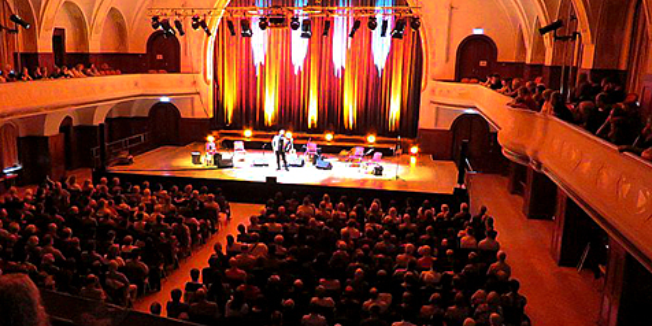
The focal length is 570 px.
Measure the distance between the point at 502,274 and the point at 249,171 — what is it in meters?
12.3

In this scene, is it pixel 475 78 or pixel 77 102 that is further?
pixel 475 78

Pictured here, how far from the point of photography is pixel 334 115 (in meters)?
25.7

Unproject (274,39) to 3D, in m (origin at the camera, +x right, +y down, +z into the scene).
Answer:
(-2.32, -5.54, 25.52)

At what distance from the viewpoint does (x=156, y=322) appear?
118 inches

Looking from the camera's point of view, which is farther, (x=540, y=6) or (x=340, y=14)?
(x=340, y=14)

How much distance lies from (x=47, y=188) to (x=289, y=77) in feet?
43.9

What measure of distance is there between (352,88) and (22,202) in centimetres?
1535

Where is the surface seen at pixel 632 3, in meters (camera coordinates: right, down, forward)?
(6.36, -3.33, 12.48)

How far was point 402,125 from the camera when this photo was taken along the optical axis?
25.0 meters

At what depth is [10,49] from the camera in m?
19.1

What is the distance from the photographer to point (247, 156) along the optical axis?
2270 cm

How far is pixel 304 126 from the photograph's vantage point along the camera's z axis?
1028 inches

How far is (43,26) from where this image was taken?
764 inches

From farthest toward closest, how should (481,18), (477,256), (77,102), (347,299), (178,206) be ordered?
1. (481,18)
2. (77,102)
3. (178,206)
4. (477,256)
5. (347,299)

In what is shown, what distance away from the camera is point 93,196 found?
46.1ft

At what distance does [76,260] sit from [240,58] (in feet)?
57.7

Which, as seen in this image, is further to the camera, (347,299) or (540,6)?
(540,6)

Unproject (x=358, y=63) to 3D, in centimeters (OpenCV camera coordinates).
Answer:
(137, -432, 2508)

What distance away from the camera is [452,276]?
356 inches

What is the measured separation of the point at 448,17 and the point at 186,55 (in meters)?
11.1

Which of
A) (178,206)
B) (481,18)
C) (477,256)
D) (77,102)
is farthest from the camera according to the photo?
(481,18)

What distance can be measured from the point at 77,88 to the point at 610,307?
1698 cm
